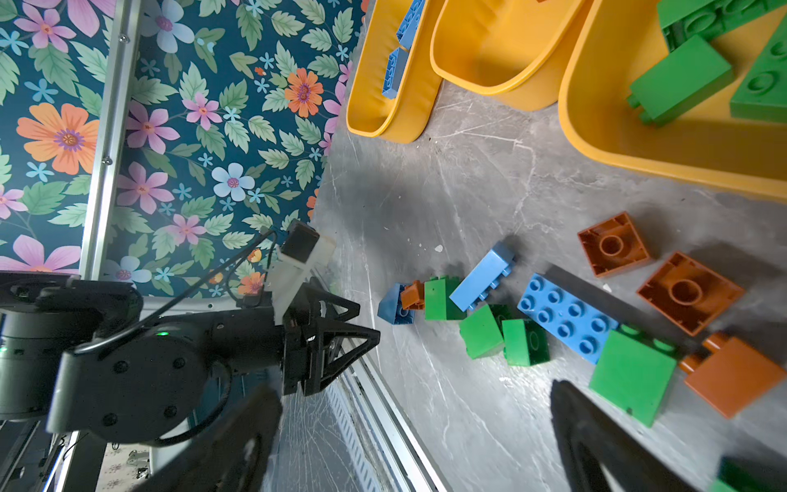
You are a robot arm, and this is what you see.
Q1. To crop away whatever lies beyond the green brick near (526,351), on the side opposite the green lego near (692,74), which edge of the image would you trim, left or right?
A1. left

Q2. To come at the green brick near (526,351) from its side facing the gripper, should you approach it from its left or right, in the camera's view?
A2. left

